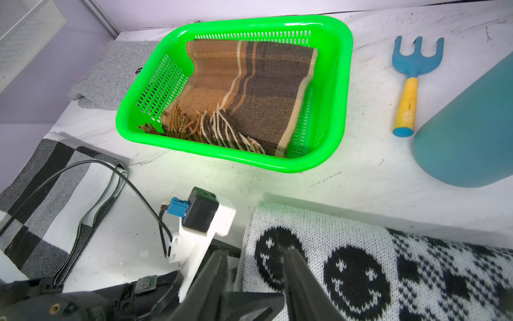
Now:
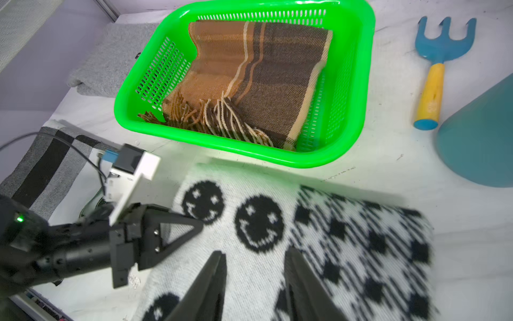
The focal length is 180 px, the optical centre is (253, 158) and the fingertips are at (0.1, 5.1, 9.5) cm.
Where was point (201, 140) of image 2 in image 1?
[198, 149]
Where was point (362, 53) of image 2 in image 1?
[343, 69]
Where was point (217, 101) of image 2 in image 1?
[213, 113]
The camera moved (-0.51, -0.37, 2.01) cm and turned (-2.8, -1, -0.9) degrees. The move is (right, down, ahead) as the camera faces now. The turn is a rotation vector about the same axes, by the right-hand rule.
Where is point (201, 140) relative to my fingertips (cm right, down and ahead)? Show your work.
Match in image 1: (198, 149)
Lens distortion: small
Without the rotation = (198, 149) rotated by (2.8, 1, 0.9) degrees = (201, 139)
Parallax in y = 139 - 140 = -1 px, too small to triangulate
Estimated depth ≈ 22.4 cm
Right of the camera ≈ -6.4 cm
Down from the camera ≈ -2.1 cm
Offset = (right, down, depth) - fingertips = (-6.4, -2.1, 22.4) - (0.1, 5.1, 9.5) = (-6.5, -7.2, 12.9) cm
Would closing now pinch that exact spot? no
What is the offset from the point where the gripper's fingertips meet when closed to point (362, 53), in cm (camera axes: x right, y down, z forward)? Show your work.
Match in image 1: (343, 69)
Lens distortion: small, but non-square pixels can throw off triangulation
Estimated depth ≈ 23.2 cm
Right of the camera ≈ 14.1 cm
Down from the camera ≈ -12.6 cm
Offset = (right, down, depth) - fingertips = (14.1, -12.6, 23.2) - (0.1, 5.1, 9.5) = (14.0, -17.7, 13.7) cm
Would closing now pinch that exact spot? no
